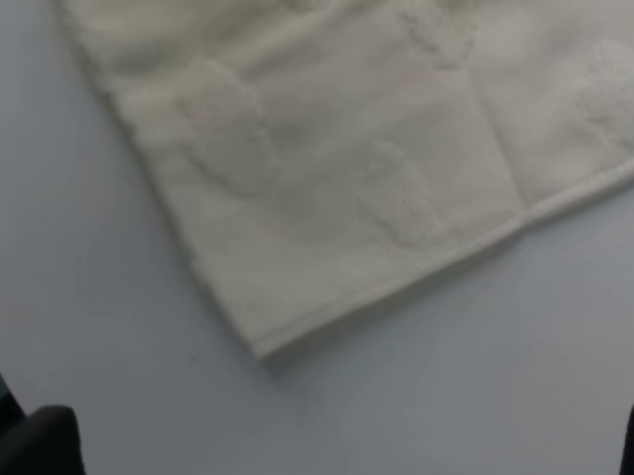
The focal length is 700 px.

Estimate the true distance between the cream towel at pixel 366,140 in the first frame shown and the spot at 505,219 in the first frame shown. Approximately 6.1cm
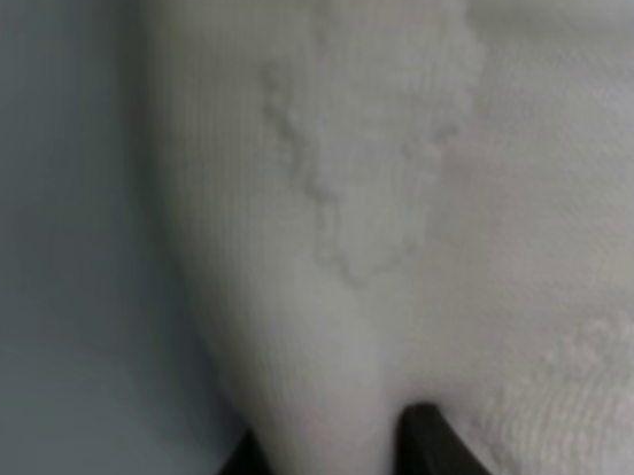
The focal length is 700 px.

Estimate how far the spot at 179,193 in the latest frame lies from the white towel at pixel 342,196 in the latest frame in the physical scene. Approximately 2.4cm
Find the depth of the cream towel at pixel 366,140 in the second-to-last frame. Approximately 25.8cm
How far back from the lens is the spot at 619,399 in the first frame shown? Approximately 27.5cm
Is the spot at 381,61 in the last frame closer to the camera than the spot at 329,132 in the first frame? Yes
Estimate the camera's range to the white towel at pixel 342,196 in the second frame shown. Approximately 9.8cm
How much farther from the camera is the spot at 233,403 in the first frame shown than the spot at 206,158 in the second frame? 17.2cm
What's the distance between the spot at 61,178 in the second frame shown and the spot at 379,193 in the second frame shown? Approximately 4.8cm
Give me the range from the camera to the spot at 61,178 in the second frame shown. Approximately 10.6cm
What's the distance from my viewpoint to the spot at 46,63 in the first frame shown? Approximately 25.5cm
